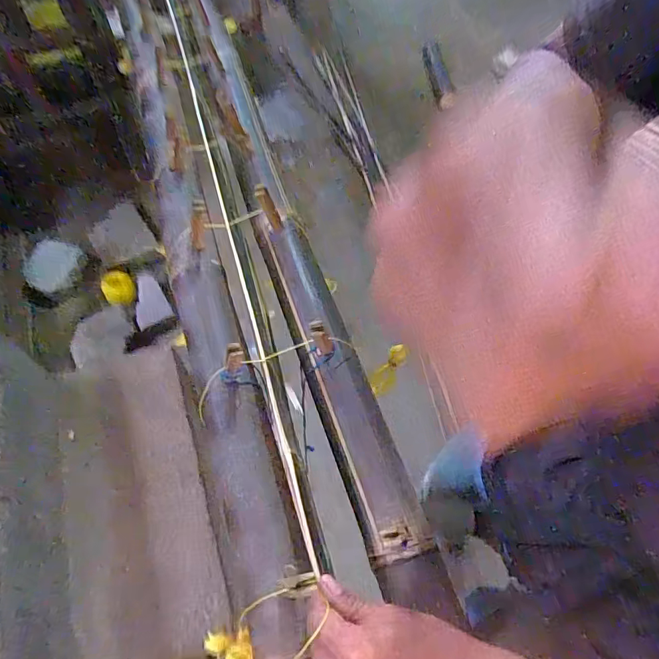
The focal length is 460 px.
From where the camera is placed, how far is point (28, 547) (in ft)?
2.856

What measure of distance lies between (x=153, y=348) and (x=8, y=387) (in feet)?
1.375

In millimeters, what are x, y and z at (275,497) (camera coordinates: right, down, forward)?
(-47, 145, 393)

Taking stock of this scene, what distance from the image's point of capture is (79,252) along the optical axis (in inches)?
61.36

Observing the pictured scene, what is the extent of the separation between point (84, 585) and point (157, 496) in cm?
22.7

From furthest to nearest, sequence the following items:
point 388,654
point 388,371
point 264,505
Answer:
point 388,371 > point 264,505 > point 388,654

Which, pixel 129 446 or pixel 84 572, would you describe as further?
pixel 129 446

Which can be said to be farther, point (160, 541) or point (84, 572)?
point (160, 541)

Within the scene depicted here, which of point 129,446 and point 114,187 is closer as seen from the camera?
point 129,446

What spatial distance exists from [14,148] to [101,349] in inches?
23.21

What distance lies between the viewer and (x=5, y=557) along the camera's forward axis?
0.840 meters

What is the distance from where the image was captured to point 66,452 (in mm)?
1012

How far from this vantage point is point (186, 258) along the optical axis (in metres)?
0.516

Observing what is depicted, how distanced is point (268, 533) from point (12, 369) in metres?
0.887

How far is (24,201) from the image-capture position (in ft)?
4.443

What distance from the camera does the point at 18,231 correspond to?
1.426m

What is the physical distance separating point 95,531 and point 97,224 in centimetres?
98.0

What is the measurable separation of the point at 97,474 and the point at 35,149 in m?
0.890

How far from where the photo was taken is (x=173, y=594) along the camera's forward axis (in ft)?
3.134

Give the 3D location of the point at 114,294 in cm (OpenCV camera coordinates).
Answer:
(-70.7, -11.5, 149.9)

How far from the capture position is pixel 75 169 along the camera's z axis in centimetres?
131.4

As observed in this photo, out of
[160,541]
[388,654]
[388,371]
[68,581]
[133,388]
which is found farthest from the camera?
[133,388]

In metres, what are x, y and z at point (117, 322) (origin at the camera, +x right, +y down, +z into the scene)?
(-0.678, -0.022, 1.460)
